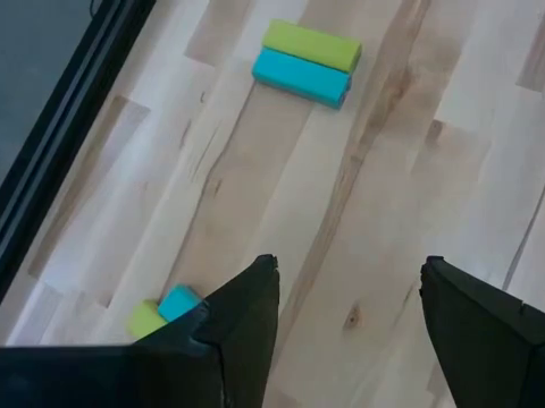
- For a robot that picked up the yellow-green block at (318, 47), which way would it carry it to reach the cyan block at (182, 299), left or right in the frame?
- Left.
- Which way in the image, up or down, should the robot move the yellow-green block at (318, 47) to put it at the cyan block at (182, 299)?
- Down.
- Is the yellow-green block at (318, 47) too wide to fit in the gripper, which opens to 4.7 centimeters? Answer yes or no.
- No.
